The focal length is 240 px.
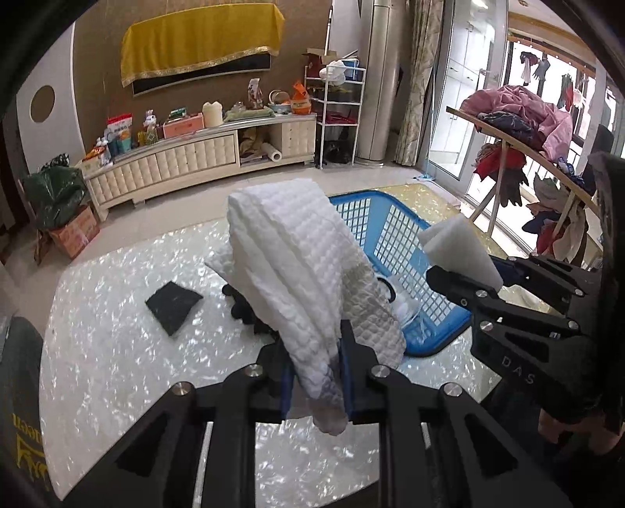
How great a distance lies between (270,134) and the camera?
1643mm

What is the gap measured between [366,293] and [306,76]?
194.9 centimetres

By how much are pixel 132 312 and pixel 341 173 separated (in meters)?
1.623

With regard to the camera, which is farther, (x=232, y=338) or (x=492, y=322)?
(x=232, y=338)

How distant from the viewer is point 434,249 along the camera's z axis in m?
0.135

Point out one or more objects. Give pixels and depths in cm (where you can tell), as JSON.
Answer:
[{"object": "black plush toy", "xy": [244, 309]}, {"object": "black cloth", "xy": [174, 307], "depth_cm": 33.6}, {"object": "table", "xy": [117, 352]}, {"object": "white quilted towel", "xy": [297, 266], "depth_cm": 9.9}]

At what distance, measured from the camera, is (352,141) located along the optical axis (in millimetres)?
1738

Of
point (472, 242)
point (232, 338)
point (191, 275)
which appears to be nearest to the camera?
point (472, 242)

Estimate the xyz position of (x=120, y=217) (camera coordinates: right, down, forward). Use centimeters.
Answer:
(-130.9, -29.7, 119.5)

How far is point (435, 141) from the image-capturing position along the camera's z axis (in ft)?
6.136

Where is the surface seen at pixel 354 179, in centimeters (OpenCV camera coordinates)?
(28.1, -58.6, 162.7)

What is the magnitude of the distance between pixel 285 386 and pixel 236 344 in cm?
27.3

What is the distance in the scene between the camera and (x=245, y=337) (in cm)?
32.5

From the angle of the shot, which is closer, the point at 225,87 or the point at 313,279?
the point at 313,279

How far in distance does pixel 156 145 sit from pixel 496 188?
1.774 metres

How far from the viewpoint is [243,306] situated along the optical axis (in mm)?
320

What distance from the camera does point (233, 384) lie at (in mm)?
68

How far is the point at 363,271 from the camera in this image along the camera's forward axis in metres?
0.128
